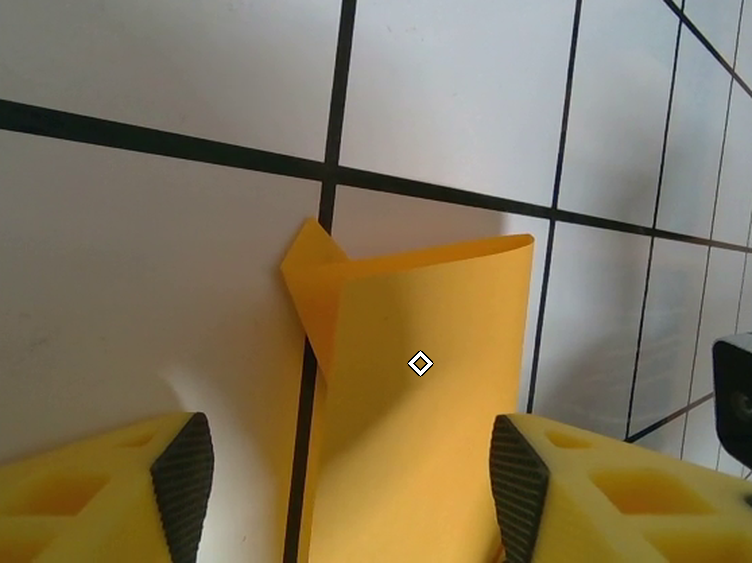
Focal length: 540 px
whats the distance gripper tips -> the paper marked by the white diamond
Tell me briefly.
Something like 23 millimetres.
